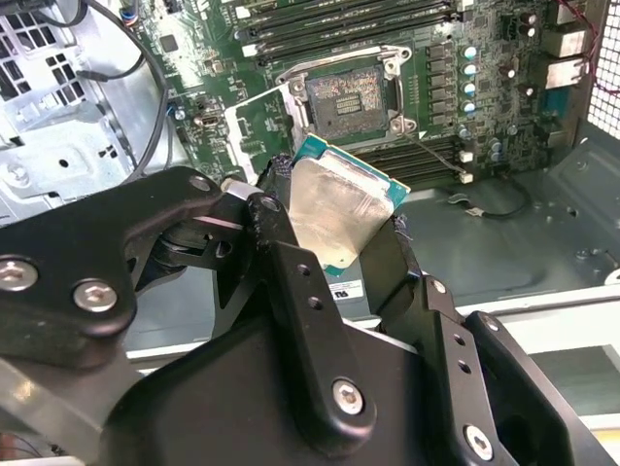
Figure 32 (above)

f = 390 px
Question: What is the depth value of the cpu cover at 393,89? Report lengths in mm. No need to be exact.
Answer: The camera is separated from the cpu cover at 393,89 by 295 mm.

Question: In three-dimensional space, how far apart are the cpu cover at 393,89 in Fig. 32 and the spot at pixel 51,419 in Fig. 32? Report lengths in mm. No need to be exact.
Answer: The vector from the cpu cover at 393,89 in Fig. 32 to the spot at pixel 51,419 in Fig. 32 has a length of 294 mm.

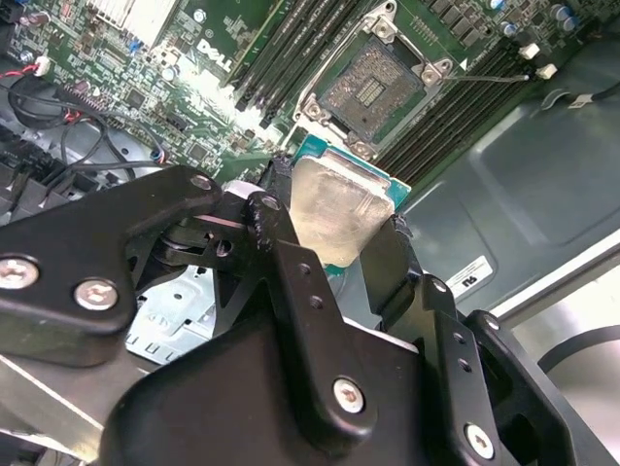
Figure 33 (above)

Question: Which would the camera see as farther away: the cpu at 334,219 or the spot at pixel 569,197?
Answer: Comparing how far the cpu at 334,219 and the spot at pixel 569,197 are from the camera, the farther is the spot at pixel 569,197.

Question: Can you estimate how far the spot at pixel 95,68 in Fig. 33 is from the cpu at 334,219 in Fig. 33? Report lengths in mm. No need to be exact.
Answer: The actual distance between the cpu at 334,219 in Fig. 33 and the spot at pixel 95,68 in Fig. 33 is close to 231 mm.

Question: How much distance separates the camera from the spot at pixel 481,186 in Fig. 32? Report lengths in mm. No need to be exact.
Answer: From the lens, the spot at pixel 481,186 in Fig. 32 is about 335 mm away.

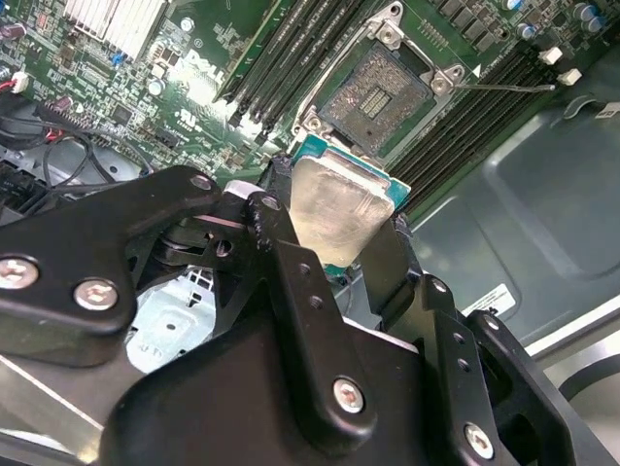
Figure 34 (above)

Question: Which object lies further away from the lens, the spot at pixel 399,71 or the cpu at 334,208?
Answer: For the spot at pixel 399,71 versus the cpu at 334,208, the deeper object is the spot at pixel 399,71.

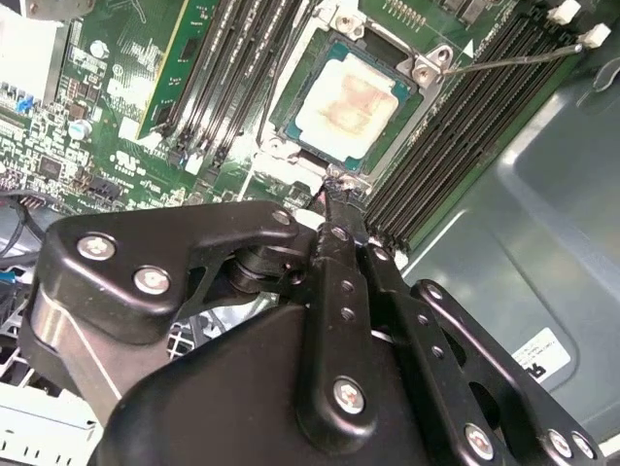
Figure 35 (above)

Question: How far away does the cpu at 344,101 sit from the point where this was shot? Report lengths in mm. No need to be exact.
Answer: In this image, the depth of the cpu at 344,101 is roughly 194 mm.

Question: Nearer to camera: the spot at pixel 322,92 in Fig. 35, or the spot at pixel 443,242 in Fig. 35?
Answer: Of the spot at pixel 322,92 in Fig. 35 and the spot at pixel 443,242 in Fig. 35, the one in front from the camera's view is the spot at pixel 322,92 in Fig. 35.

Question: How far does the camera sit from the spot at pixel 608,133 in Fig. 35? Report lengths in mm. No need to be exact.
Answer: The spot at pixel 608,133 in Fig. 35 appears at a camera distance of 168 mm.

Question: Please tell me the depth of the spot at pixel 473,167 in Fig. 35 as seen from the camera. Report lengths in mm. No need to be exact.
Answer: The spot at pixel 473,167 in Fig. 35 lies at roughly 223 mm from the camera.

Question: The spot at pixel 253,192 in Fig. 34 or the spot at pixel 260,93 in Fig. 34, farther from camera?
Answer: Between the spot at pixel 253,192 in Fig. 34 and the spot at pixel 260,93 in Fig. 34, the more distant from the lens is the spot at pixel 260,93 in Fig. 34.

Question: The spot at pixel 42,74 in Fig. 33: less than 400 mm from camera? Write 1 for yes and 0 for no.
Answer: 1

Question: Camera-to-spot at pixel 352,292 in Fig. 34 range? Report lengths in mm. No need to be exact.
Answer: From where the picture was taken, the spot at pixel 352,292 in Fig. 34 is about 330 mm away.

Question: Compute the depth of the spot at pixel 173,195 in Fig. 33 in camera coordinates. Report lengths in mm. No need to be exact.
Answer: The spot at pixel 173,195 in Fig. 33 sits 93 mm from the camera.

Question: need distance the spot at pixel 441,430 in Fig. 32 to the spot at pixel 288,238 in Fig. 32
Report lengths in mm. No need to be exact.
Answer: The segment joining the spot at pixel 441,430 in Fig. 32 and the spot at pixel 288,238 in Fig. 32 has a length of 54 mm.

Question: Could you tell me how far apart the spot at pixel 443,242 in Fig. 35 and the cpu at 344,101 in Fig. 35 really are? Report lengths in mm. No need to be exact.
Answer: Straight-line distance, the spot at pixel 443,242 in Fig. 35 to the cpu at 344,101 in Fig. 35: 105 mm.

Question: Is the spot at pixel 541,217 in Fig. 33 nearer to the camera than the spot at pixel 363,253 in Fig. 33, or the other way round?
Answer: Checking the spot at pixel 363,253 in Fig. 33 against the spot at pixel 541,217 in Fig. 33, the one with less depth is the spot at pixel 363,253 in Fig. 33.

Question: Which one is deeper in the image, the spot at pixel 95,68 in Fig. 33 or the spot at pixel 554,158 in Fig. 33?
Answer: Between the spot at pixel 554,158 in Fig. 33 and the spot at pixel 95,68 in Fig. 33, the object deeper in the scene is the spot at pixel 95,68 in Fig. 33.

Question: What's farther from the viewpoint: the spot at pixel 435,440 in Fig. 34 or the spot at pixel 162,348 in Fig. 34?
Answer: Of the spot at pixel 435,440 in Fig. 34 and the spot at pixel 162,348 in Fig. 34, the one sitting further away is the spot at pixel 162,348 in Fig. 34.

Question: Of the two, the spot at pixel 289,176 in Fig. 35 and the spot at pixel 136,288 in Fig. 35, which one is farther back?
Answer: Of the spot at pixel 289,176 in Fig. 35 and the spot at pixel 136,288 in Fig. 35, the more remote from the camera is the spot at pixel 289,176 in Fig. 35.

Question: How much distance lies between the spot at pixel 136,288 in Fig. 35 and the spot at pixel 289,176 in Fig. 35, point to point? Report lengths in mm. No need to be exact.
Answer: Straight-line distance, the spot at pixel 136,288 in Fig. 35 to the spot at pixel 289,176 in Fig. 35: 154 mm.

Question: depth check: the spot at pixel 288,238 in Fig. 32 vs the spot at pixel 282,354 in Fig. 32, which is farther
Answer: Depth comparison of the spot at pixel 288,238 in Fig. 32 and the spot at pixel 282,354 in Fig. 32: the farther is the spot at pixel 288,238 in Fig. 32.

